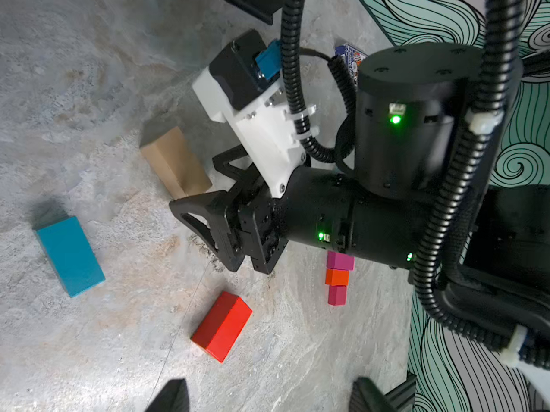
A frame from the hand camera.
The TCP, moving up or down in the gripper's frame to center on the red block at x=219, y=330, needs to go 130 millimeters down.
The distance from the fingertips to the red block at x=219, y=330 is 207 millimeters.
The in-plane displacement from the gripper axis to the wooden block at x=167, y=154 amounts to 85 millimeters to the left and 28 millimeters up.
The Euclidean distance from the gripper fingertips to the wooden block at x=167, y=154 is 205 millimeters.
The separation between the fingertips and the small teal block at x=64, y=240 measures 182 millimeters.
